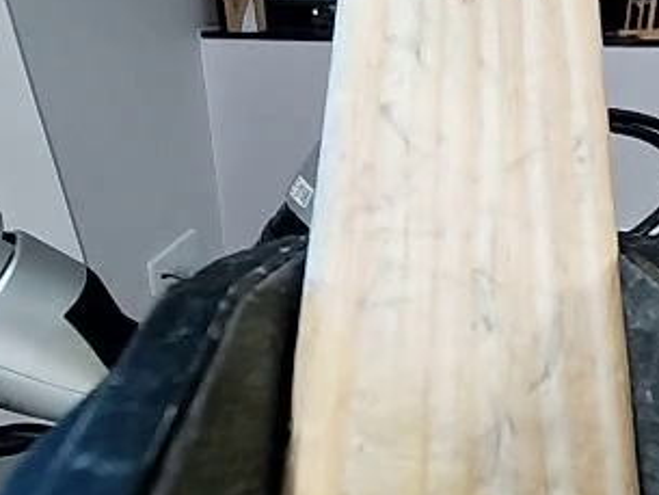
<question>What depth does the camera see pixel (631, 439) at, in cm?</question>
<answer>approx. 7.0 centimeters</answer>
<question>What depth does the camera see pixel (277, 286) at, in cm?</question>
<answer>approx. 8.1 centimeters</answer>
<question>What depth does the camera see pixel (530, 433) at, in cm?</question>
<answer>approx. 7.0 centimeters</answer>
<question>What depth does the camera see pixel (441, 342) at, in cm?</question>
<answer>approx. 7.6 centimeters</answer>
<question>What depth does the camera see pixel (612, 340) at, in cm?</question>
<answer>approx. 7.3 centimeters</answer>
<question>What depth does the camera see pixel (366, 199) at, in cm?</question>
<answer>approx. 8.5 centimeters</answer>
